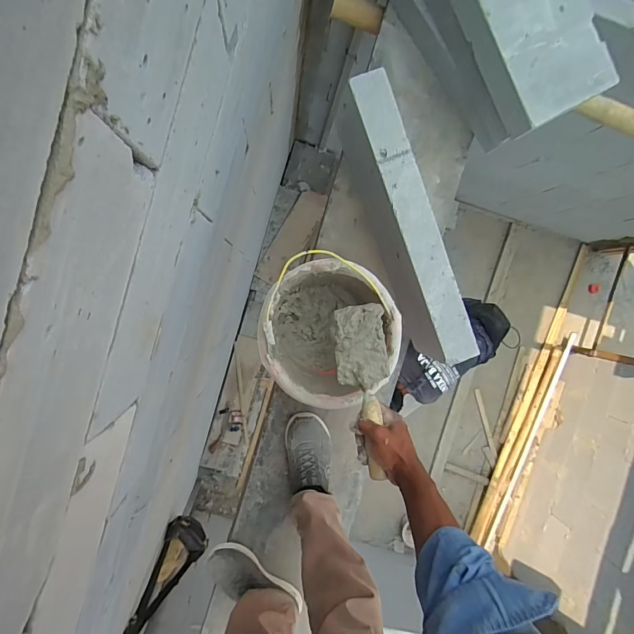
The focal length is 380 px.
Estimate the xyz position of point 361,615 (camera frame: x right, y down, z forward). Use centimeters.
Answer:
(6.8, 46.0, 58.3)

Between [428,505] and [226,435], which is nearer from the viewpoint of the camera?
[428,505]

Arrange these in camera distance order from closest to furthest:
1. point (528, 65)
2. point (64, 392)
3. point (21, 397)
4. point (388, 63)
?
point (21, 397)
point (64, 392)
point (528, 65)
point (388, 63)

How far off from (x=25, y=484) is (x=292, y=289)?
550 millimetres

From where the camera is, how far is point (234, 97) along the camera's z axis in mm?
715

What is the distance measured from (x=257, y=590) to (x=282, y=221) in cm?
204.4

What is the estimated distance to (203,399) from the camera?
2414mm

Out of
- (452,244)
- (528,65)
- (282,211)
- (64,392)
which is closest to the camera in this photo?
(64,392)

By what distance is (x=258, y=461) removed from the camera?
963 mm

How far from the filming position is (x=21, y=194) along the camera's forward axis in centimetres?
24.9

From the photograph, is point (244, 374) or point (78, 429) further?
point (244, 374)

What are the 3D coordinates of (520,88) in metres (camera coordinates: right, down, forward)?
(0.387, -0.433, 0.719)

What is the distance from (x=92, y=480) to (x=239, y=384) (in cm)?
205.8

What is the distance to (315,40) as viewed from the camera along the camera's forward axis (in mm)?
1608

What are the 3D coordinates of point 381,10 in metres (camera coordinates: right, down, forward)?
(0.154, -0.733, 0.906)

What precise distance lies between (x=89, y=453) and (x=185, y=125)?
0.455 meters

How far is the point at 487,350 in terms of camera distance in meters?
1.715

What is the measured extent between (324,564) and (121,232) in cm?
65.8

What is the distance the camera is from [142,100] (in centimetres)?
37.0

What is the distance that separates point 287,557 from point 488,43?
123.0cm

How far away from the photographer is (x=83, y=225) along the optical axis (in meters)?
0.333

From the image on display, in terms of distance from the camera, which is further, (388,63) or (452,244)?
(452,244)

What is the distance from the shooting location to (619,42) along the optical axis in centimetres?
113.4
